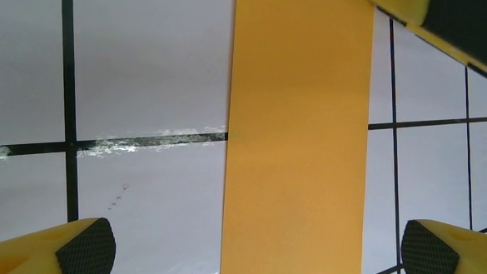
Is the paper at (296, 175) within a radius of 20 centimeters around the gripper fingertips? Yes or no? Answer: Yes
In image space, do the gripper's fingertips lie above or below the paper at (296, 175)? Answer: Below
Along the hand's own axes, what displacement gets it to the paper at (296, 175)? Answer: Right: 2.3 centimeters / down: 4.0 centimeters / forward: 8.2 centimeters
